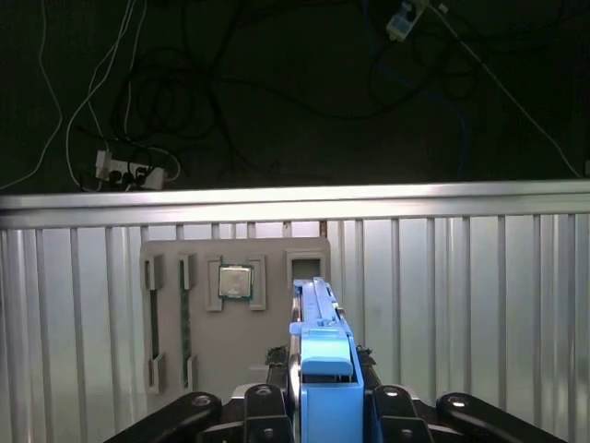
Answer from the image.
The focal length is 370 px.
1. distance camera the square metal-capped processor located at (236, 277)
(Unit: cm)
38.3 cm
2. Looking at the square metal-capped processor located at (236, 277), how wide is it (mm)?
34 mm
